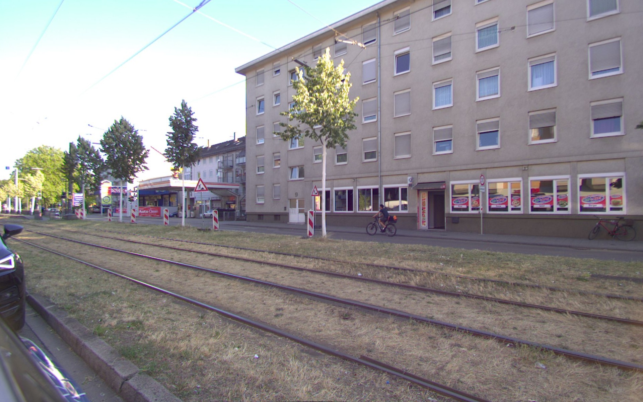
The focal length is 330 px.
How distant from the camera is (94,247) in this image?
41.2 feet

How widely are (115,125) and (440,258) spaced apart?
26.8 metres

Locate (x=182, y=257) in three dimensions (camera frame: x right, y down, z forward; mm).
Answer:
(-3895, 1625, 9728)

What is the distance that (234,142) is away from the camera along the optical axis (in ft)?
212

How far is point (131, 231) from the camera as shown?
67.4ft

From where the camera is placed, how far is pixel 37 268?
24.4 feet

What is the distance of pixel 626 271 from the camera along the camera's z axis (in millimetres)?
6702

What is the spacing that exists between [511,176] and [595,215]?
3928 mm

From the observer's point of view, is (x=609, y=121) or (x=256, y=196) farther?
(x=256, y=196)

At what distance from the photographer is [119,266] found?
8132mm

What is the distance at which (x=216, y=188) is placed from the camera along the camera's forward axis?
5101 centimetres

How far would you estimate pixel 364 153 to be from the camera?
23884mm

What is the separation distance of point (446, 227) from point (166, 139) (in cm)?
1906

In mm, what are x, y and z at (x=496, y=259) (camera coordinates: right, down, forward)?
(4467, 1429, 8296)

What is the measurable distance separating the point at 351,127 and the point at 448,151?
33.9 ft

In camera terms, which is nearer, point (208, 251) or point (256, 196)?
point (208, 251)

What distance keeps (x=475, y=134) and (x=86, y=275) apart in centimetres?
1887

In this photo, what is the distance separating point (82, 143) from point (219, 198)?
29691 mm

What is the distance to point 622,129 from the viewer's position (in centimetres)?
1584

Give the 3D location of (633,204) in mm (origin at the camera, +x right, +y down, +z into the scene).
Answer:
(13858, 213, 14630)

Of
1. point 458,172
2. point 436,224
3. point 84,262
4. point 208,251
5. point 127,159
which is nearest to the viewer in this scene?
point 84,262

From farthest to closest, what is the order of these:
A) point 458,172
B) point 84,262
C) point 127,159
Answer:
point 127,159 > point 458,172 > point 84,262

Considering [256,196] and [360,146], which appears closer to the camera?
[360,146]
